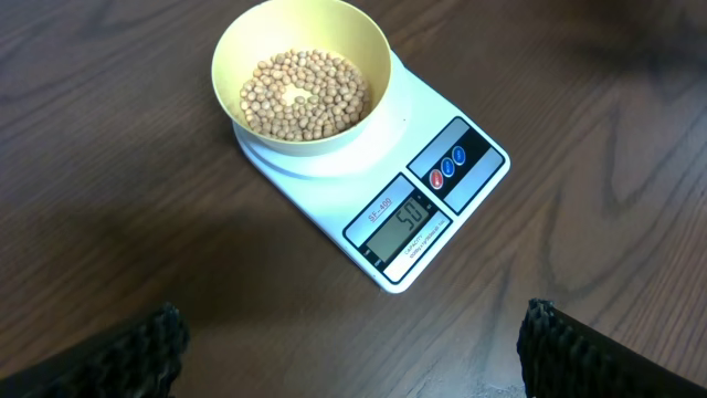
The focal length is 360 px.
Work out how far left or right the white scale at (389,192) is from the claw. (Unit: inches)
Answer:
I'd say 1.0 inches right.
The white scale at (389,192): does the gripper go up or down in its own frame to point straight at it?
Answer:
Shift down.
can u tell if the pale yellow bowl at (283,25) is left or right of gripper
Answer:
Going by the photo, left.
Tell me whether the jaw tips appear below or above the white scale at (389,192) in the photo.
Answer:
The jaw tips appear below the white scale at (389,192) in the photo.
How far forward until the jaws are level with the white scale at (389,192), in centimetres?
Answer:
The white scale at (389,192) is 17.7 centimetres ahead.
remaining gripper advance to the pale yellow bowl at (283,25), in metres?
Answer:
Something like 0.233 metres.
